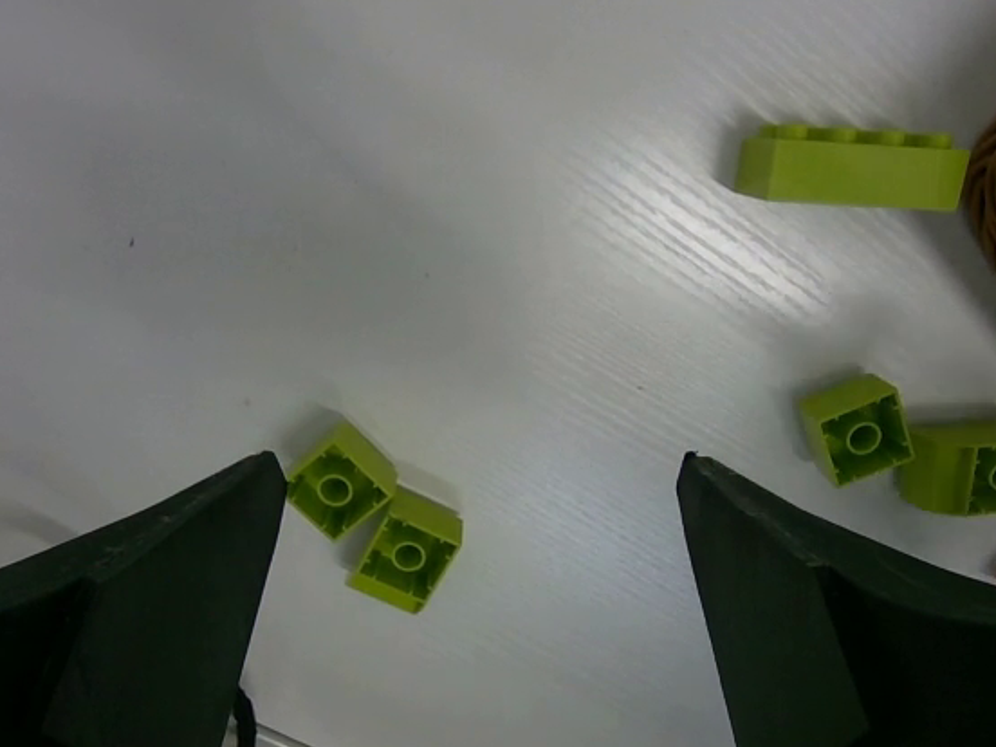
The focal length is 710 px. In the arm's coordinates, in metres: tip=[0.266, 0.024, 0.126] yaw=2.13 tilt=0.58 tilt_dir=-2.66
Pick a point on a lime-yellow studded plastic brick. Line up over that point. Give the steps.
Lime-yellow studded plastic brick: pixel (794, 163)
Going straight down, the gripper lands at: (473, 338)
Offset right in the picture ~ 0.100 m
Offset up in the picture ~ 0.062 m
Picture right, in the arm's axes = (cos(yaw), sin(yaw)) = (cos(2.13), sin(2.13)) = (-0.531, 0.848)
Picture up, in the arm's axes = (-sin(yaw), cos(yaw)) = (-0.848, -0.531)
Move = offset right * picture right + offset up * picture up = 0.100 * (-0.531, 0.848) + 0.062 * (-0.848, -0.531) = (-0.106, 0.052) m
Goal = tip + move = (0.266, 0.024) + (-0.106, 0.052) = (0.160, 0.076) m
Length of the move = sqrt((-0.106)**2 + 0.052**2) = 0.118 m
Lined up before moving (within 0.02 m)? 0.118 >= 0.02, so no
